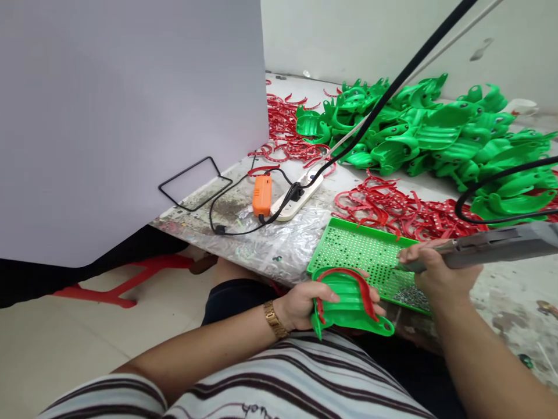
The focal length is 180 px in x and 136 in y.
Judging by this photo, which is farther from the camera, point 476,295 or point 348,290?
point 476,295

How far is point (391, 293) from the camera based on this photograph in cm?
29.8

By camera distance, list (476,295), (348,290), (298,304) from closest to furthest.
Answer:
1. (298,304)
2. (348,290)
3. (476,295)

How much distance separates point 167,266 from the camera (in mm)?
1003

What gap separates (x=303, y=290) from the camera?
0.218 metres

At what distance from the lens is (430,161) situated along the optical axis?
48.4 centimetres

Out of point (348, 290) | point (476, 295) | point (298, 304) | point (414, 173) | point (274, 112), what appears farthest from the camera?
point (274, 112)

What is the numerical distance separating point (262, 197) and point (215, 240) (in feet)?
0.507

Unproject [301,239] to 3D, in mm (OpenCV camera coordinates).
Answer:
(47, 83, 373)

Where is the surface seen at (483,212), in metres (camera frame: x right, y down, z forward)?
(0.471, 0.010, 0.407)

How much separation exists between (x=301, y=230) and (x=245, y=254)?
131mm

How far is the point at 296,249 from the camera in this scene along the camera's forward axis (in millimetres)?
361

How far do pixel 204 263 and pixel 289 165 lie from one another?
86.7cm

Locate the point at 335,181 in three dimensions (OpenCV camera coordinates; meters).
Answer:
(0.153, -0.100, 0.488)

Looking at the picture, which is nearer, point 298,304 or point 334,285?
point 298,304

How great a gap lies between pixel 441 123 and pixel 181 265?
51.23 inches

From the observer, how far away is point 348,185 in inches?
18.84

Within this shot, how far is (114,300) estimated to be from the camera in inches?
32.93

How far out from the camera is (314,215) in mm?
414

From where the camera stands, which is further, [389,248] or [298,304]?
[389,248]

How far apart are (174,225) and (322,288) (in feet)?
1.149

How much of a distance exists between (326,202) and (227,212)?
235 mm

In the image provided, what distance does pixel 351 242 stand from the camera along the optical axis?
0.360 meters
